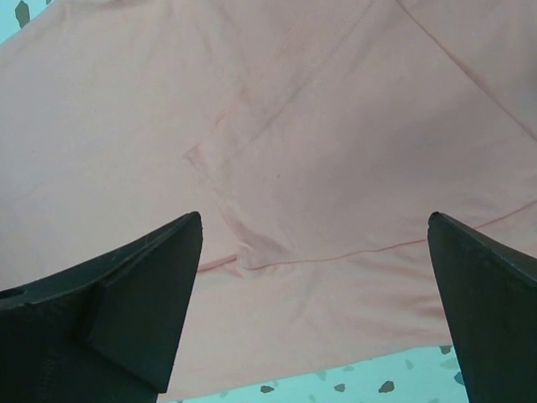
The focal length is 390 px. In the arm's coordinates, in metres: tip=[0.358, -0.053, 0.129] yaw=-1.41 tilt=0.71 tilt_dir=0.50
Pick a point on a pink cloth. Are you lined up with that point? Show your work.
Pink cloth: pixel (317, 89)
Spot straight below the gripper: (365, 164)
Gap right in the image ≈ -0.032 m
Gap up in the image ≈ 0.048 m
Image right, in the arm's axes = (cos(yaw), sin(yaw)) = (cos(-1.41), sin(-1.41)) = (0.160, -0.987)
Image up, in the arm's axes = (-sin(yaw), cos(yaw)) = (0.987, 0.160)
Move = gap right × image right + gap up × image up = -0.032 × (0.160, -0.987) + 0.048 × (0.987, 0.160) = (0.042, 0.039) m
Target = tip + move = (0.358, -0.053) + (0.042, 0.039) = (0.400, -0.014) m
Distance to move = √(0.042² + 0.039²) = 0.057 m
Lined up (within 0.02 m)? 0.057 ≥ 0.02, so no
